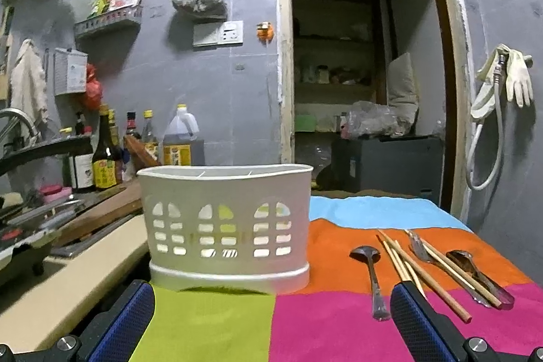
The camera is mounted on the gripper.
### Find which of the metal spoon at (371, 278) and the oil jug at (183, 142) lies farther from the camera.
oil jug

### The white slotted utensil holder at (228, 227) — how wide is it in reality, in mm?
177

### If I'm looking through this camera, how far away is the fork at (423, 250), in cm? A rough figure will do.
36

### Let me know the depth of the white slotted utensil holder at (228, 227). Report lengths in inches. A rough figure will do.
11

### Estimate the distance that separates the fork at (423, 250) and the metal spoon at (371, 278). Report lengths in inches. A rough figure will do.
5

